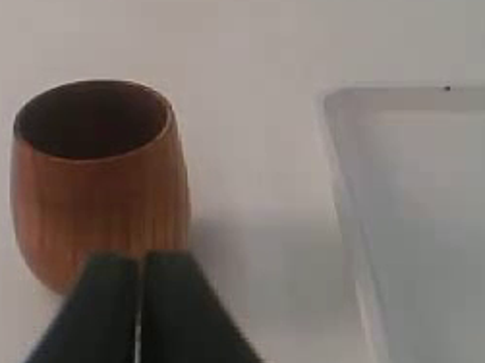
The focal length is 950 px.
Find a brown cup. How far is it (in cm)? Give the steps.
Position in the image: (97, 182)
Edge pixels: (11, 195), (186, 170)
Span in the image = √((186 − 11)² + (195 − 170)²) = 177 px
Real span ≈ 7.1 cm
Depth = focal length × real span / span in the image = 950 × 7.1 / 177 = 38.1 cm
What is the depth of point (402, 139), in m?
0.510
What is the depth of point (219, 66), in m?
0.598
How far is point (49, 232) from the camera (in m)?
0.375
